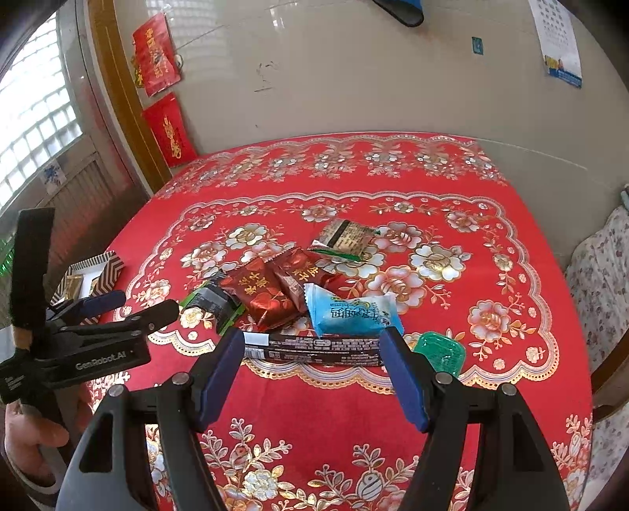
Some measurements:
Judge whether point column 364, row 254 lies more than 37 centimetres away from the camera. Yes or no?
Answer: no
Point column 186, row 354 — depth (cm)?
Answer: approximately 21.8 centimetres
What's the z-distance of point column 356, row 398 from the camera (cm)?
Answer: approximately 16.8 centimetres
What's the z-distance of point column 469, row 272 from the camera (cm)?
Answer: approximately 22.0 centimetres
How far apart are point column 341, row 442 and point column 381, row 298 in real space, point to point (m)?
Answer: approximately 0.125 metres
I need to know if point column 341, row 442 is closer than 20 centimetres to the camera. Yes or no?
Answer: yes
